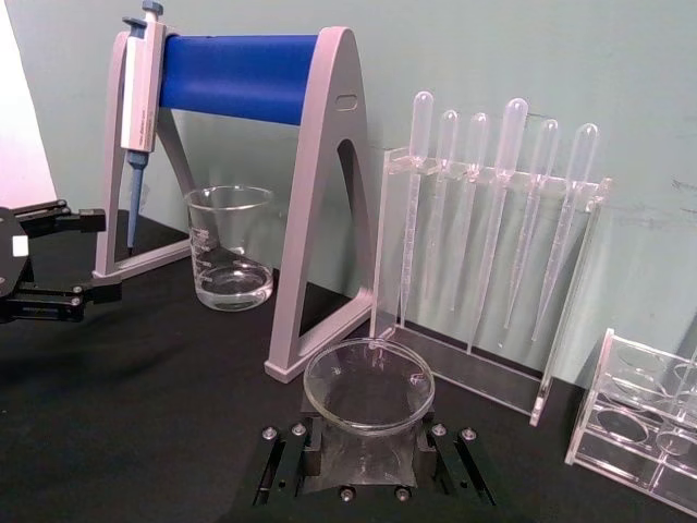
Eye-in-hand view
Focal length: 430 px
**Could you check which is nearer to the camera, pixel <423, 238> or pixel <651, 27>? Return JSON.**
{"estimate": "pixel <651, 27>"}

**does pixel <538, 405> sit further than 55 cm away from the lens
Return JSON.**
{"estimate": false}

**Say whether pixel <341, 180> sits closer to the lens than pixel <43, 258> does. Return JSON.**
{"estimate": true}

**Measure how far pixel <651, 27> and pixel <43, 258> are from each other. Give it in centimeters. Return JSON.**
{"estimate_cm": 68.5}

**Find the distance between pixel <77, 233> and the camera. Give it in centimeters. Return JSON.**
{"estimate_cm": 64.4}

